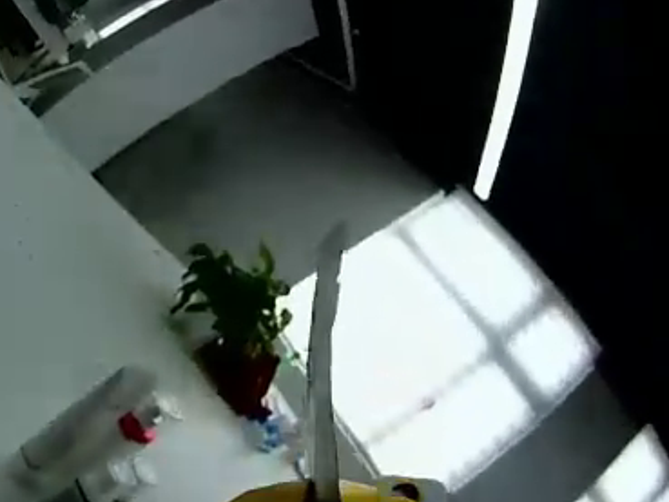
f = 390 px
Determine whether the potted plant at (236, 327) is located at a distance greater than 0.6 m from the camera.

Yes

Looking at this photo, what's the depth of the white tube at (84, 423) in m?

0.23 m

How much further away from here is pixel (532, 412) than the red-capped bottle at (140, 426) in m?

1.87 m

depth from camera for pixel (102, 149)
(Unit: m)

2.55 m

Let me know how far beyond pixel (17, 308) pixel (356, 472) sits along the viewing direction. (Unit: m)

1.72 m

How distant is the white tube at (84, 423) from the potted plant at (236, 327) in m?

0.76 m

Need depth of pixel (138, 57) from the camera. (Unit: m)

2.23 m

